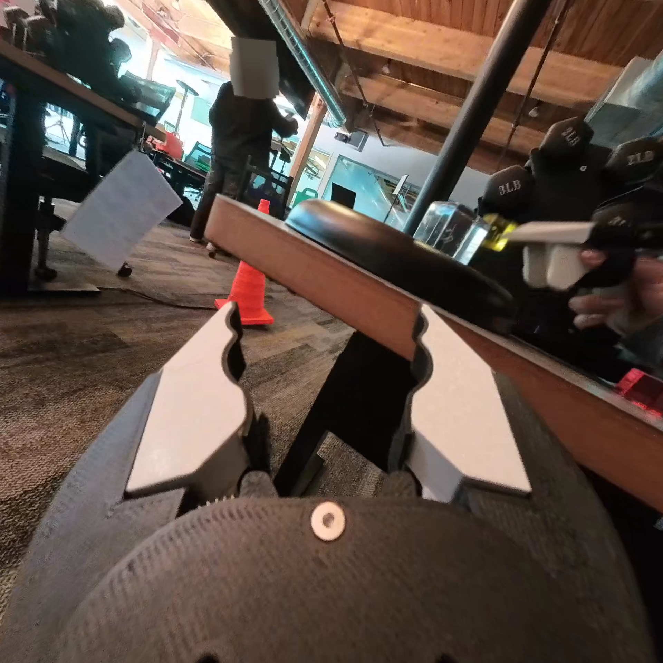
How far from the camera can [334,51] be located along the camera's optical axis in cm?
451.3

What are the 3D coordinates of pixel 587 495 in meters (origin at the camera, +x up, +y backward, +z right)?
(-0.034, -0.058, 0.053)

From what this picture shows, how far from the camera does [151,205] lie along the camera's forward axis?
1.224 metres

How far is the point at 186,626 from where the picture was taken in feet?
0.128

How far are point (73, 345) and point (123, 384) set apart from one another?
0.247 m

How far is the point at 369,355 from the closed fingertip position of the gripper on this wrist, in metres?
0.092

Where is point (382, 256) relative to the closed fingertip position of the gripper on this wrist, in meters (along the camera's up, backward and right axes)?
(0.035, -0.034, 0.034)

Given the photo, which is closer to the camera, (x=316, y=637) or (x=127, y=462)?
(x=316, y=637)

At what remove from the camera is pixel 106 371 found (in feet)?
3.031

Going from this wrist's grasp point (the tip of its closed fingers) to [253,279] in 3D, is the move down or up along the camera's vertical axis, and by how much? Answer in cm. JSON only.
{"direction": "up", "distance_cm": 28.9}

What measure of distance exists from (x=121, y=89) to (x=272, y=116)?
1.974 metres

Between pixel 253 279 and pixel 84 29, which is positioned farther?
pixel 253 279

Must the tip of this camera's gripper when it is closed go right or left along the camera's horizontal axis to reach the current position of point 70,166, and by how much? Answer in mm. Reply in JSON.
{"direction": "left", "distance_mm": 1099}

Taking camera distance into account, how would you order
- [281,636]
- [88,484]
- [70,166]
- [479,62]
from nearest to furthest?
[281,636], [88,484], [70,166], [479,62]

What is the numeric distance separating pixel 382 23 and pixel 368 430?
17.414 ft

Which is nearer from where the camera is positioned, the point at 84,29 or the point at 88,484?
the point at 88,484

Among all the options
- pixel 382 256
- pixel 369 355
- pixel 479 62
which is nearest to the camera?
pixel 382 256

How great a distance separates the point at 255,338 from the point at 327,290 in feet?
5.043

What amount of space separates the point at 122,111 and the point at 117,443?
140.6 cm

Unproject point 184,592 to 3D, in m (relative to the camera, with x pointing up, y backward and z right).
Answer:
(-0.039, -0.042, -0.022)

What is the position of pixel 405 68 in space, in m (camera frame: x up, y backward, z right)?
(4.064, -4.294, 1.138)

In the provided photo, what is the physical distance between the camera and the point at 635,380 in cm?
22.3

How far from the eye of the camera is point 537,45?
118.57 inches

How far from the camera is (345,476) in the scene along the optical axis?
98.2cm

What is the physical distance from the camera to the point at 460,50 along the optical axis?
3.318 meters

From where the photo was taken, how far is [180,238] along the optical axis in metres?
2.937

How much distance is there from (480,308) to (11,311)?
4.732 feet
